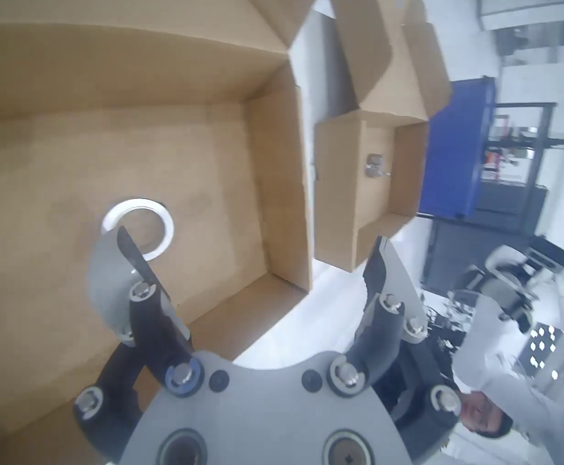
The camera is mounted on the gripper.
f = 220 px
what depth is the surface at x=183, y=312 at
Around 21.2 centimetres.
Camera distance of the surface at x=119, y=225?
Approximately 15.6 centimetres.
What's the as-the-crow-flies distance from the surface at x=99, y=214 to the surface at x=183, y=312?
11.8 centimetres or so.
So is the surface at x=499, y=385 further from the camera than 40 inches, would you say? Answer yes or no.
No.
